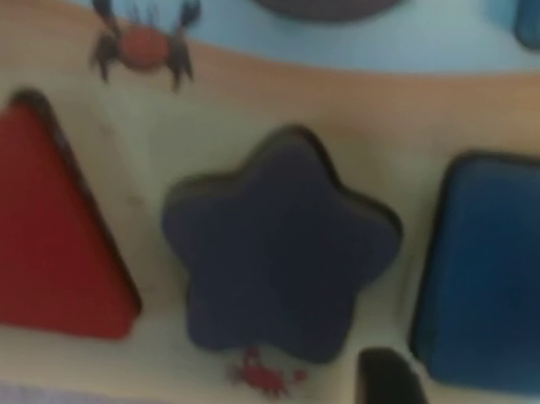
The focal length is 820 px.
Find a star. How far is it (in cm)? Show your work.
Position in the image: (277, 250)
Edge pixels: (192, 178), (348, 331)
Size in pixels = sqrt((348 - 192)^2 + (331 - 178)^2) = 219 px
Real size: about 3.3 cm
Distance from the camera = focal length * real size / size in pixels = 820 * 3.3 / 219 = 12.4 cm
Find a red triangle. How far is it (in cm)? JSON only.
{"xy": [16, 233], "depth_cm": 11.9}
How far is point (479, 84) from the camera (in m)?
0.116
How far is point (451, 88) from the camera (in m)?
0.116
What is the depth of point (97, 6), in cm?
11.4
